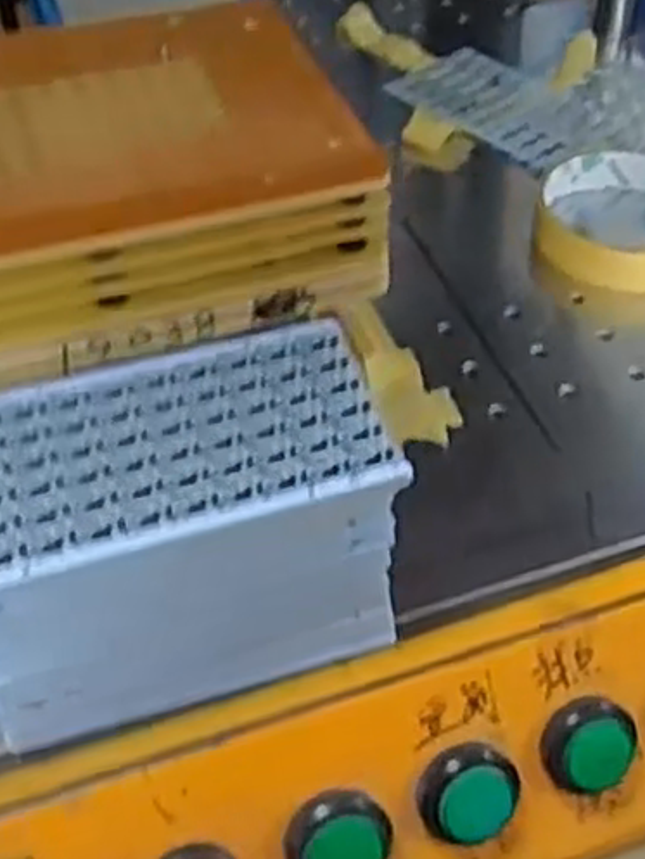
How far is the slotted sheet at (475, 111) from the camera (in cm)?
58.9
